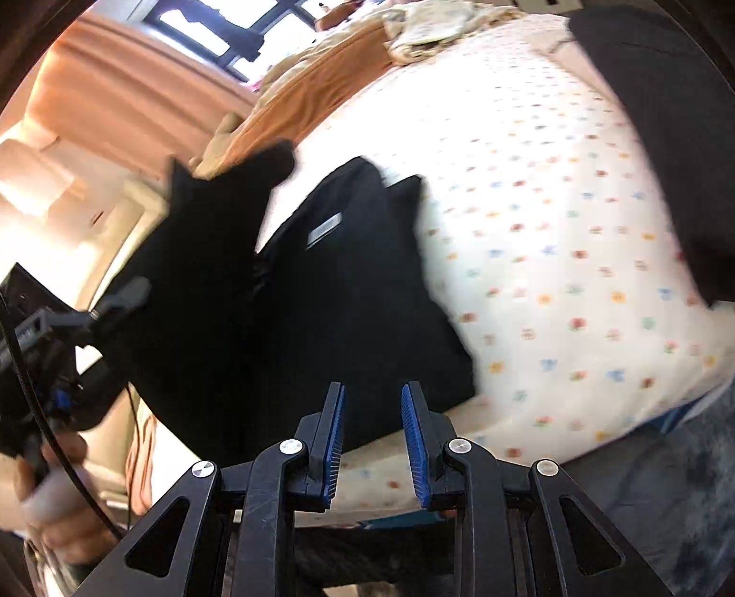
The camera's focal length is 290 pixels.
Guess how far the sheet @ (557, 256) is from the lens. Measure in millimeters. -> I'd estimate 146 millimeters.
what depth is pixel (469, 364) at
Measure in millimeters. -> Looks like 152 millimeters.
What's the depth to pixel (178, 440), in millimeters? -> Depth: 396 millimeters.
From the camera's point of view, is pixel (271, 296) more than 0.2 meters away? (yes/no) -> Yes.
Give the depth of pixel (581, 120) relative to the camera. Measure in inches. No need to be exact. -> Depth: 6 inches.
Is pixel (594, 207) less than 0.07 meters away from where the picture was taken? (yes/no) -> No.
